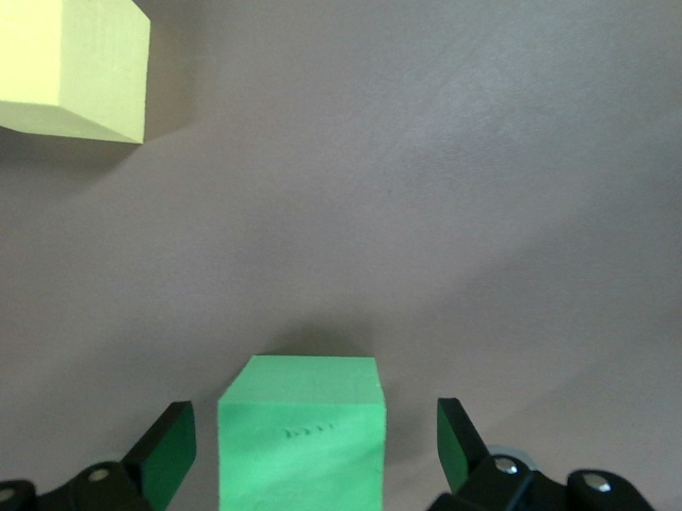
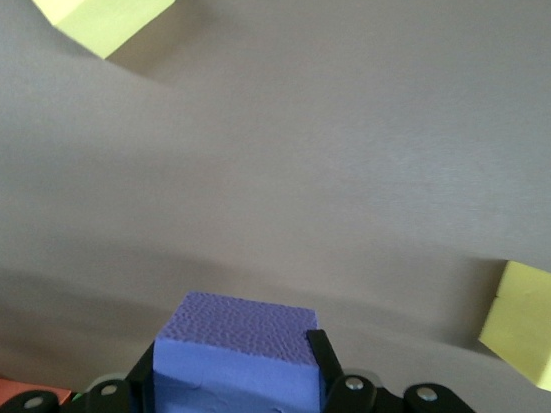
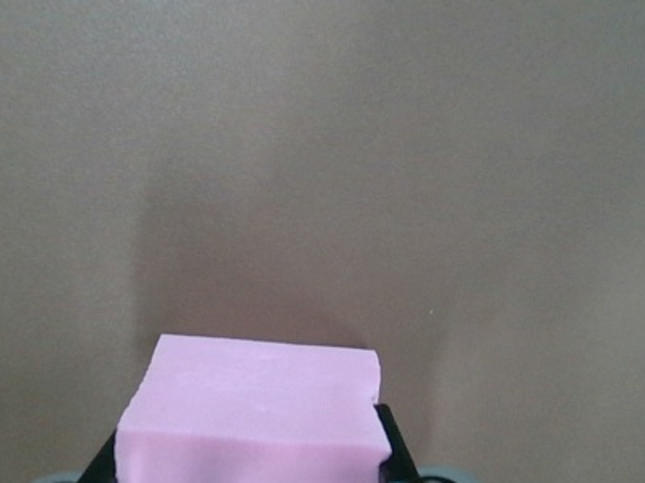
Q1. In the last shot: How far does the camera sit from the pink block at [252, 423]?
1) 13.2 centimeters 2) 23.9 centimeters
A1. 1

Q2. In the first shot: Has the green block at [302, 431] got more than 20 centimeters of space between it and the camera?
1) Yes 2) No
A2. 2

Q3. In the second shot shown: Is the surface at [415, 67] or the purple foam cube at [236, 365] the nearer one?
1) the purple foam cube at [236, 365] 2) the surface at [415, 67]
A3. 1

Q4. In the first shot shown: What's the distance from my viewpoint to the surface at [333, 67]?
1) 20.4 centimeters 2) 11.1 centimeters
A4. 1

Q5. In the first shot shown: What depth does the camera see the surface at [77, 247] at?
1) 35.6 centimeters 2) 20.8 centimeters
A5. 2

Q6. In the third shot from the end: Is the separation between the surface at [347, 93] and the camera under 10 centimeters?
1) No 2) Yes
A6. 1

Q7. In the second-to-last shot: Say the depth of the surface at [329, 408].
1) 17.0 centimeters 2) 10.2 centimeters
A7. 2

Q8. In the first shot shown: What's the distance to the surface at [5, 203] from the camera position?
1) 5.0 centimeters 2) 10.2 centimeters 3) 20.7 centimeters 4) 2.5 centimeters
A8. 3

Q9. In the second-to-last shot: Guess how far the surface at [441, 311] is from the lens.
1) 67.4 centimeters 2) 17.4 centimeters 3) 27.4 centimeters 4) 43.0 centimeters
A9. 3

